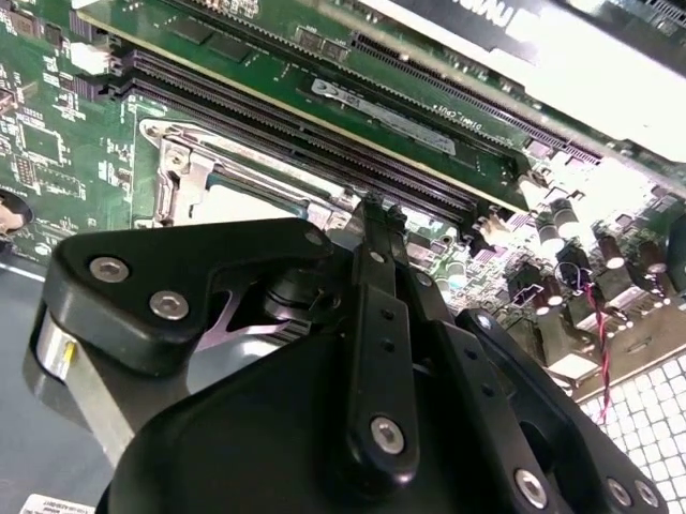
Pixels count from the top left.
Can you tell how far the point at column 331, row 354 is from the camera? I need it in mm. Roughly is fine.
I'd estimate 83 millimeters.

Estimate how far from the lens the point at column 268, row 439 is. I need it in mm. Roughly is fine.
61 millimeters.

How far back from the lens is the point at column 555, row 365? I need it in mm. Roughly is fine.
Roughly 185 millimeters from the viewpoint.

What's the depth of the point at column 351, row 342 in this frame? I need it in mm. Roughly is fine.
Maybe 82 millimeters.

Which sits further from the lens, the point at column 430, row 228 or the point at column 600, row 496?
It would be the point at column 430, row 228.

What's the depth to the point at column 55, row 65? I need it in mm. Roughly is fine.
That's 150 millimeters.

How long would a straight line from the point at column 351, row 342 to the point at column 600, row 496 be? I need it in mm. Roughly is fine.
Somewhere around 51 millimeters.

